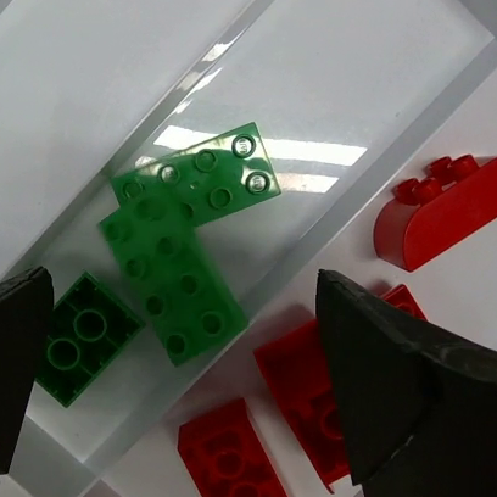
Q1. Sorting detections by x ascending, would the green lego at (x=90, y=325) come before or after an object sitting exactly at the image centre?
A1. Before.

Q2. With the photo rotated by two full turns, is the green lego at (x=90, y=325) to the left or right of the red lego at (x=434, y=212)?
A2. Left.

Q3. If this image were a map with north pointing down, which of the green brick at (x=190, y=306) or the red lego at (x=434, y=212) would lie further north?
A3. The green brick.

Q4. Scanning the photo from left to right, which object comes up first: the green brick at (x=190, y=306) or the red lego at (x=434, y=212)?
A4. The green brick.

